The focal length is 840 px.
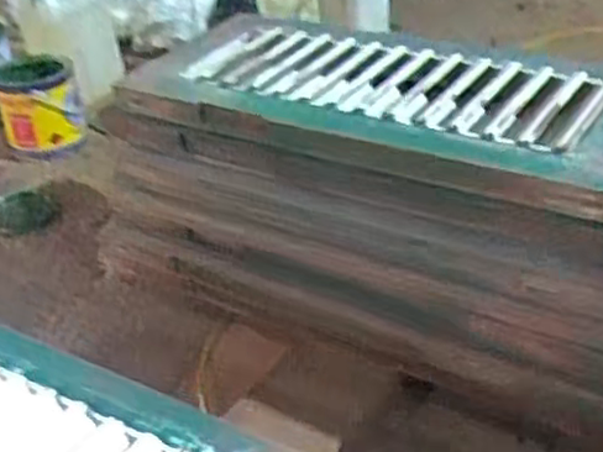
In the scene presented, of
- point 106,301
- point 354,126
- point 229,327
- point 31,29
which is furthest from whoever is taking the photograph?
point 31,29

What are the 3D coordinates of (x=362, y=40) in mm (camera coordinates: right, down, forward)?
(82, -250, 1130)

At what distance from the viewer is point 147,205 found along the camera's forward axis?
113.0cm

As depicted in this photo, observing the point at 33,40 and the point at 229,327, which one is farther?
the point at 33,40

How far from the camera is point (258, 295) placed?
1135 mm

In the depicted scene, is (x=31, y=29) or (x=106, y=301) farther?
(x=31, y=29)

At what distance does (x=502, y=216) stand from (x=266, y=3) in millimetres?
1088

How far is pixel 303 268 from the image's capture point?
103.9 centimetres

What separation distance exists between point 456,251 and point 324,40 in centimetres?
38.4

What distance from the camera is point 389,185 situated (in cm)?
93.2

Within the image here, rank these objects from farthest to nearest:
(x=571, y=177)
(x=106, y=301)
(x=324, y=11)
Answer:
1. (x=324, y=11)
2. (x=106, y=301)
3. (x=571, y=177)

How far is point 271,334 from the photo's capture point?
117.4 cm

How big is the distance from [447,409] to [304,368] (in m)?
0.19

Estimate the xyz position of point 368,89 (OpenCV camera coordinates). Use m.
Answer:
(0.085, -0.173, 1.067)

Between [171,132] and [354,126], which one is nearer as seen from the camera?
[354,126]

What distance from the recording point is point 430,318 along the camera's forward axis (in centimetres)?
97.9

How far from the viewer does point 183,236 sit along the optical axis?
3.812 feet

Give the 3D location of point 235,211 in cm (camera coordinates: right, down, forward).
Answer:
(-8.2, -1.8, 105.3)

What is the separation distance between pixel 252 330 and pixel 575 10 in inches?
53.08

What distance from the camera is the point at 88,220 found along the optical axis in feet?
4.98

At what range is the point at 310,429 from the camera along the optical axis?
1008 millimetres

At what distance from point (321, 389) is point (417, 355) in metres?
0.13

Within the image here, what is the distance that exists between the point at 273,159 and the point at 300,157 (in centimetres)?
3.6
